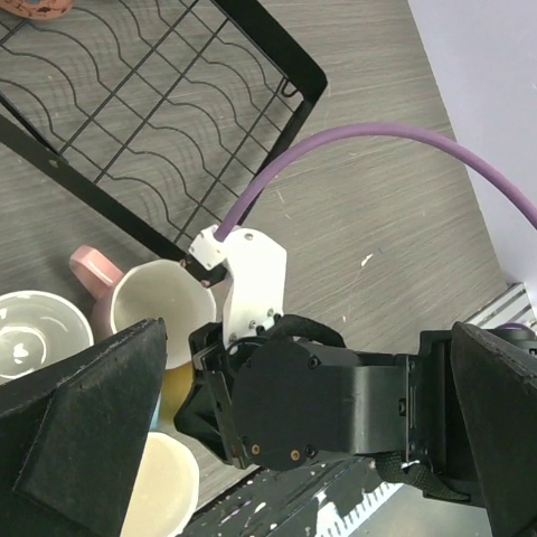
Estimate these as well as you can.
Please estimate how far the dish rack at x=149, y=95 lies ahead of the gripper tips along its pointing axis. In millimetres, please. A rough figure will do.
About 363 mm.
Along the approach direction, how far must the gripper still advance to reach the pink cup at x=149, y=293? In millimetres, please. A rough figure will do.
About 147 mm.
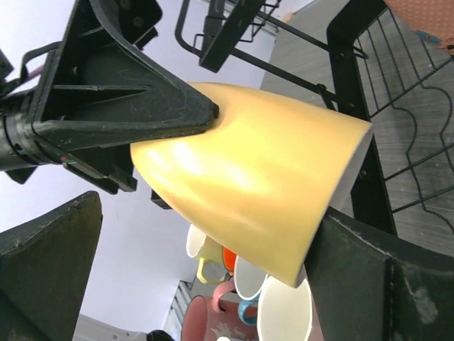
Please estimate how far the pink cup at x=213, y=322 lies ahead of the gripper tips along its pointing axis. In millimetres, please. A rough figure will do.
About 30 mm.
Along the approach direction, how far must the gripper still advance to reach the dish rack at x=444, y=191? In millimetres, please. A rough figure will do.
About 80 mm.
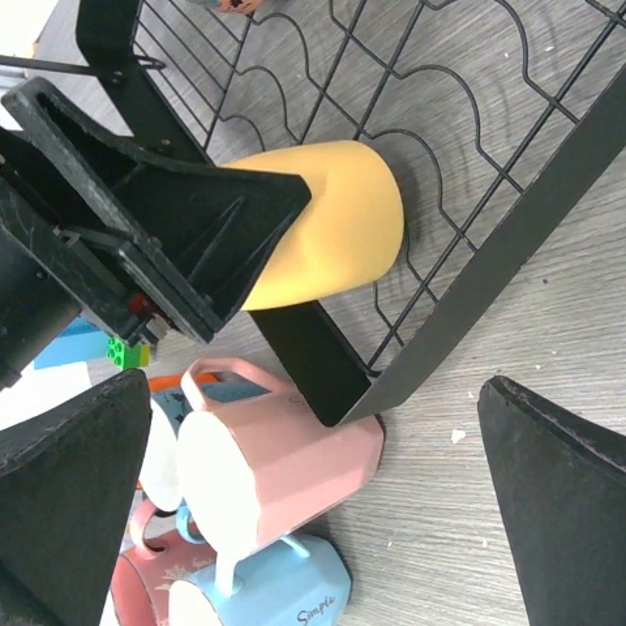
Please estimate how far the yellow cup at x=337, y=251 lies ahead of the gripper tips along its pointing axis. In millimetres, please. A rough figure will do.
About 114 mm.
Along the approach direction, how far must the gripper still advance to reach the pink cup at x=271, y=466? In millimetres, please. A rough figure will do.
About 48 mm.
